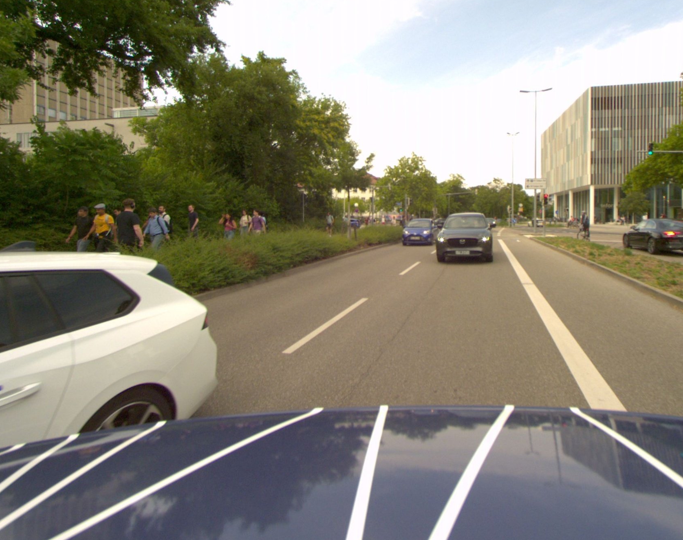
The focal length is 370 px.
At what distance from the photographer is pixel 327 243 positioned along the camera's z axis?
1284 cm

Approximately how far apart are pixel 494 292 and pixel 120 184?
12840 mm

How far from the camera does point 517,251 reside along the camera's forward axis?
15.8 m

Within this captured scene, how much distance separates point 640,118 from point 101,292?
90.8 m

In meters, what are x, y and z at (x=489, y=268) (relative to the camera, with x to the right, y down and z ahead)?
(4.61, -0.03, 11.02)

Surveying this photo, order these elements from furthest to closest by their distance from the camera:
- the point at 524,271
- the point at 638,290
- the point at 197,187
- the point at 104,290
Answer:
the point at 197,187
the point at 524,271
the point at 638,290
the point at 104,290

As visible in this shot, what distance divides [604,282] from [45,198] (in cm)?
1459

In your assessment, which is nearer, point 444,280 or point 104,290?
point 104,290

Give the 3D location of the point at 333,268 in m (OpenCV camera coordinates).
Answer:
(-0.16, -0.08, 12.39)

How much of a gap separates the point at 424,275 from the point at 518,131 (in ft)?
168

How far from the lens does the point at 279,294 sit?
863 cm

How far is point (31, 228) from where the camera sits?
11705 mm

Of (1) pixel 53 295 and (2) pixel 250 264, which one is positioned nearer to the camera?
(1) pixel 53 295

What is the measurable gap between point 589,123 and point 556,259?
245ft

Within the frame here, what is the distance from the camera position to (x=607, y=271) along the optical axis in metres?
8.82

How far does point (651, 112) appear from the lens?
62.6 m

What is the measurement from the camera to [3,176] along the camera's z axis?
11516 mm

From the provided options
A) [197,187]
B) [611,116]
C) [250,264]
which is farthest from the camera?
[611,116]

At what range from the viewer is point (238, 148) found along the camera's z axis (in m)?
20.1

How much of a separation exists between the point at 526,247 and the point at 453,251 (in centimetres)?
800

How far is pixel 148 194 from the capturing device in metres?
14.3

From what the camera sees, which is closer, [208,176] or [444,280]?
[444,280]

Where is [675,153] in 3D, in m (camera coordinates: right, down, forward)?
(27.35, -9.29, 26.26)
